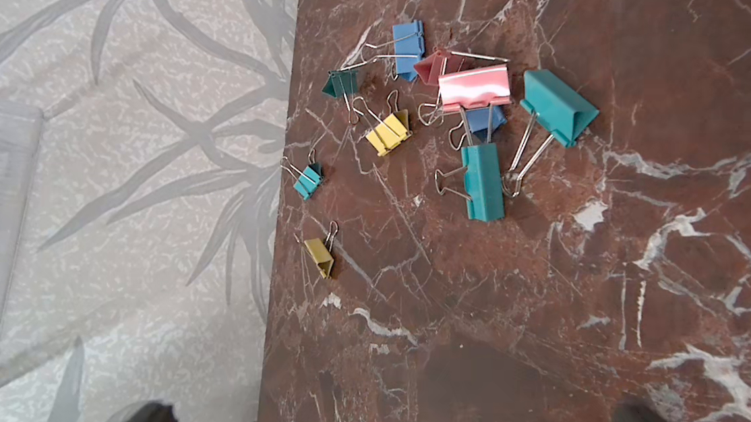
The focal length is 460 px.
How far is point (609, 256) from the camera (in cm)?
25.8
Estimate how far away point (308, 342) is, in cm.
57.3
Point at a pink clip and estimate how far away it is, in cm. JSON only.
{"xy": [476, 87], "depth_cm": 33.0}
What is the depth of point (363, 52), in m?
0.55
